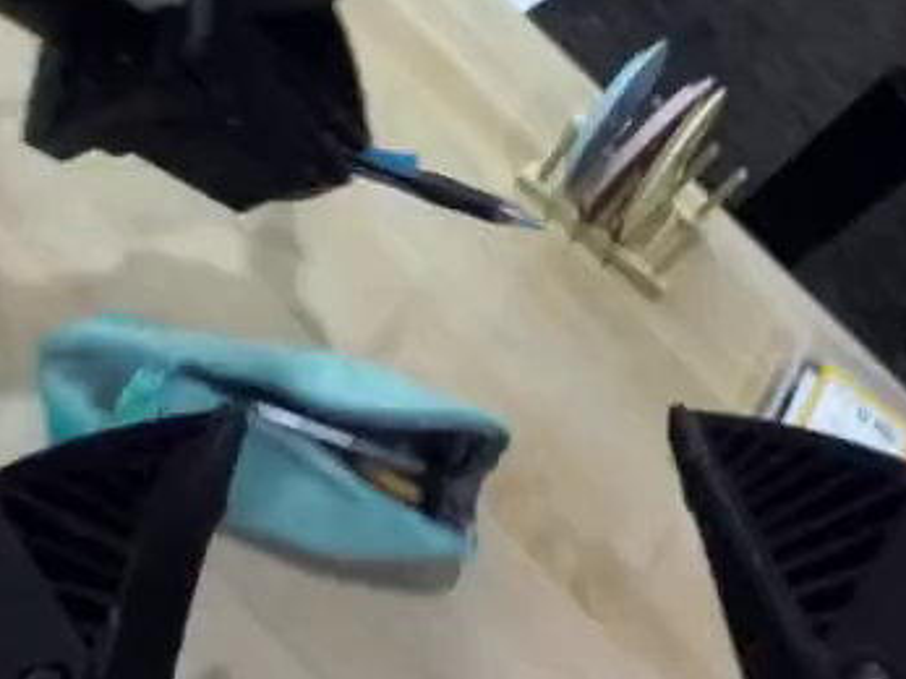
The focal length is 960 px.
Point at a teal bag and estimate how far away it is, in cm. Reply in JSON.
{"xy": [131, 369], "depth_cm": 42.9}
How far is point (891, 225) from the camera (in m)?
2.174
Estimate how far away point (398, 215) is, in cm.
61.2
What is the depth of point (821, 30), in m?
2.426
